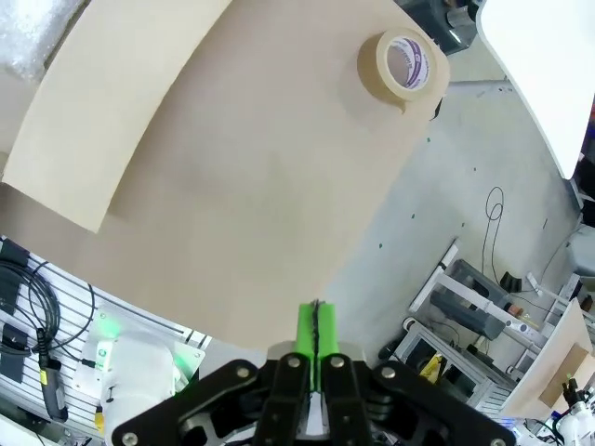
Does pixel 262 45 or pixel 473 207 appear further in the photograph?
pixel 473 207

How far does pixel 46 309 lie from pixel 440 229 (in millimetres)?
1828

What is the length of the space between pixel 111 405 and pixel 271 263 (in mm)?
345

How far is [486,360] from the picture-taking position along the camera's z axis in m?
2.049

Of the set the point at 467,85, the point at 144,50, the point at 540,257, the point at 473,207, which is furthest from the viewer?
the point at 540,257

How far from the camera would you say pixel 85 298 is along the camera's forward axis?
0.534 meters

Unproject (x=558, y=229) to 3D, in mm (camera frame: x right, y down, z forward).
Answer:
(2367, -5, 2373)

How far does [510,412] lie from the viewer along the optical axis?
1118 mm

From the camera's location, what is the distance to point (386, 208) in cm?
160.9

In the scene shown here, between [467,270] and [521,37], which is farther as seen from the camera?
[467,270]

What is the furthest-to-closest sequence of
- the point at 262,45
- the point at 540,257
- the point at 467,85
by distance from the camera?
the point at 540,257 > the point at 467,85 > the point at 262,45

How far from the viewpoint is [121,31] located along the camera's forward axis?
0.779 feet

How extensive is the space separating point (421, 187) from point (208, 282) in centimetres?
145.1

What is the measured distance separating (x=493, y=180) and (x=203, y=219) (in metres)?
1.992

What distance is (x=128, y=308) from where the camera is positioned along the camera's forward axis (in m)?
0.570

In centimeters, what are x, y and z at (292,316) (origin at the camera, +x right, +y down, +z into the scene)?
(-0.9, 13.7, 51.9)

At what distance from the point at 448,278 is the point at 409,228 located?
1.341 feet

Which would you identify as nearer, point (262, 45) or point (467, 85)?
point (262, 45)

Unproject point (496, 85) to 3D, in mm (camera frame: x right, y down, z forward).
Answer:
(551, -401, 746)

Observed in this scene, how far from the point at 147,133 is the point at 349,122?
0.908 feet

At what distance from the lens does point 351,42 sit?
1.385 feet

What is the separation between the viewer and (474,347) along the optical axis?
2.179 meters

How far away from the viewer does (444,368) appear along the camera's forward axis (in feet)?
5.929
